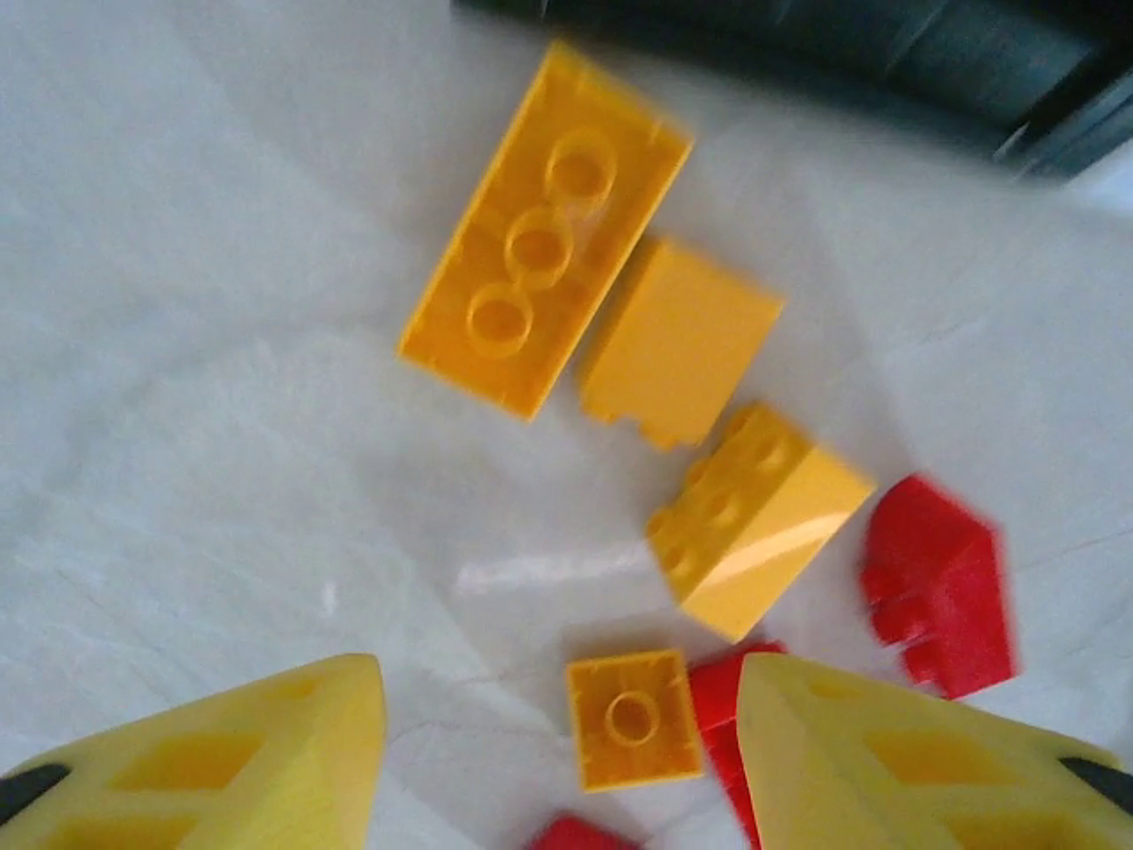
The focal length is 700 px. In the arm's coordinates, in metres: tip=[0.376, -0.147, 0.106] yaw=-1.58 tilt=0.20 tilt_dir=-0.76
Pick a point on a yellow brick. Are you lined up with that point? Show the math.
Yellow brick: at (685, 326)
Spot straight below the gripper: (512, 466)
Error right in the picture ≈ 0.037 m
Error up in the picture ≈ 0.036 m
Picture right, in the arm's axes = (cos(yaw), sin(yaw)) = (cos(-1.58), sin(-1.58)) = (-0.009, -1.000)
Picture up, in the arm's axes = (-sin(yaw), cos(yaw)) = (1.000, -0.009)
Move = error right · picture right + error up · picture up = 0.037 · (-0.009, -1.000) + 0.036 · (1.000, -0.009) = (0.036, -0.037) m
Goal = tip + move = (0.376, -0.147) + (0.036, -0.037) = (0.412, -0.184) m
Distance to move = √(0.036² + (-0.037)²) = 0.052 m
Lined up (within 0.02 m)? 0.052 ≥ 0.02, so no
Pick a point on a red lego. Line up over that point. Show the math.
Red lego: at (933, 579)
Spot straight below the gripper: (512, 466)
Error right in the picture ≈ 0.097 m
Error up in the picture ≈ -0.024 m
Picture right, in the arm's axes = (cos(yaw), sin(yaw)) = (cos(-1.58), sin(-1.58)) = (-0.009, -1.000)
Picture up, in the arm's axes = (-sin(yaw), cos(yaw)) = (1.000, -0.009)
Move = error right · picture right + error up · picture up = 0.097 · (-0.009, -1.000) + (-0.024) · (1.000, -0.009) = (-0.025, -0.097) m
Goal = tip + move = (0.376, -0.147) + (-0.025, -0.097) = (0.351, -0.244) m
Distance to move = √((-0.025)² + (-0.097)²) = 0.100 m
Lined up already (within 0.02 m)? 0.100 ≥ 0.02, so no
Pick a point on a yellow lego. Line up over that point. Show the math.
Yellow lego: at (585, 169)
Spot straight below the gripper: (512, 466)
Error right in the picture ≈ 0.013 m
Error up in the picture ≈ 0.068 m
Picture right, in the arm's axes = (cos(yaw), sin(yaw)) = (cos(-1.58), sin(-1.58)) = (-0.009, -1.000)
Picture up, in the arm's axes = (-sin(yaw), cos(yaw)) = (1.000, -0.009)
Move = error right · picture right + error up · picture up = 0.013 · (-0.009, -1.000) + 0.068 · (1.000, -0.009) = (0.068, -0.014) m
Goal = tip + move = (0.376, -0.147) + (0.068, -0.014) = (0.444, -0.161) m
Distance to move = √(0.068² + (-0.014)²) = 0.069 m
Lined up already (within 0.02 m)? 0.069 ≥ 0.02, so no
